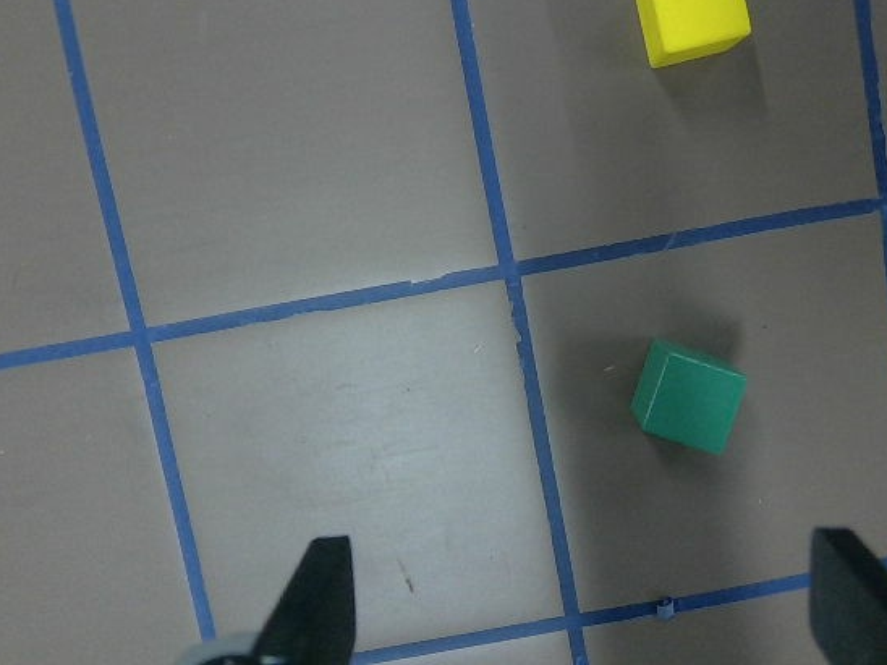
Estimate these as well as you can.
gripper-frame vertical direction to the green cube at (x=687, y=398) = down
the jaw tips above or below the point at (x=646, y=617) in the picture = above
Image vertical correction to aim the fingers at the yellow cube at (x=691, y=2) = up
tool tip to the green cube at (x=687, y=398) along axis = 10.6 inches
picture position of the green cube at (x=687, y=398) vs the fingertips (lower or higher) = higher
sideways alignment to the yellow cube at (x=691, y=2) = right 3.3 inches
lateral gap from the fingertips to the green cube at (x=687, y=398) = right 3.4 inches
